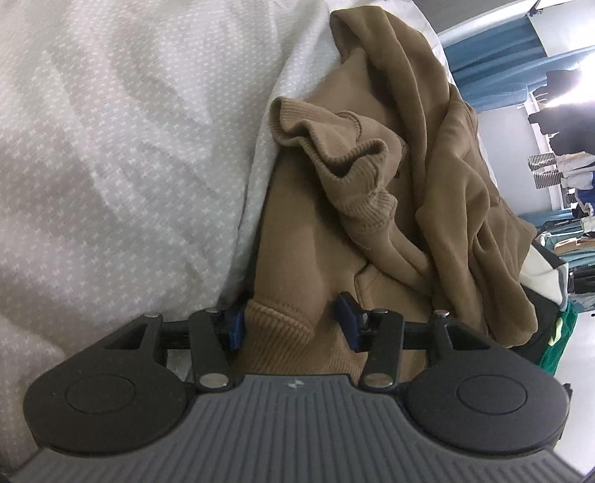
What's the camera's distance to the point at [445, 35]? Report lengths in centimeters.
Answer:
Around 119.7 cm.
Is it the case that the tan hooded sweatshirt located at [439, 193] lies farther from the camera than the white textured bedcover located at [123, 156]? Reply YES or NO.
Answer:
YES
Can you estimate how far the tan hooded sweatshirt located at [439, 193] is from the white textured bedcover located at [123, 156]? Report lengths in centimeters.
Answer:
Around 25.4 cm, point to point.
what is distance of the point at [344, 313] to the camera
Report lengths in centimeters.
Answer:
Close to 12.6 cm.
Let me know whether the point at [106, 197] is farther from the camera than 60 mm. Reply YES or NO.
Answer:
YES
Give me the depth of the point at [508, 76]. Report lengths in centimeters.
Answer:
It's 143.3 cm away.
